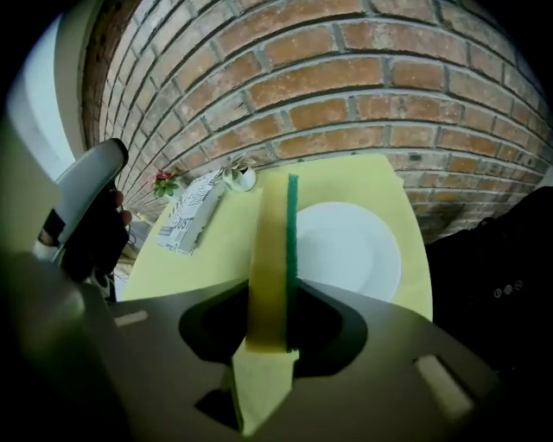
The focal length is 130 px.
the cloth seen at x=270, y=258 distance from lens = 9.4 centimeters.
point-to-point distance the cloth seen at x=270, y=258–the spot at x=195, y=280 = 20.7 centimeters.
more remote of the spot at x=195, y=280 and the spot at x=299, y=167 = The spot at x=299, y=167.
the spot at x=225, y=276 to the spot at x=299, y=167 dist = 26.0 centimeters.
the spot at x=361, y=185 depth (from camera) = 19.2 centimeters.
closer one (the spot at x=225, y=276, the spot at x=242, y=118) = The spot at x=225, y=276.
